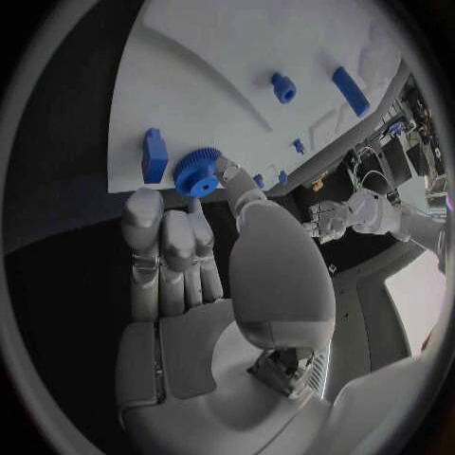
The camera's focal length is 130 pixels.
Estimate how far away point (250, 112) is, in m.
0.096
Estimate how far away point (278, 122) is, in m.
0.120
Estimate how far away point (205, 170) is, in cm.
12.1
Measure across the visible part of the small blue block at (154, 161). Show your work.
True size ≈ 3.2 cm
Opposite edges: (154, 128), (154, 184)
Size in the image = 184 - 128 = 56 px
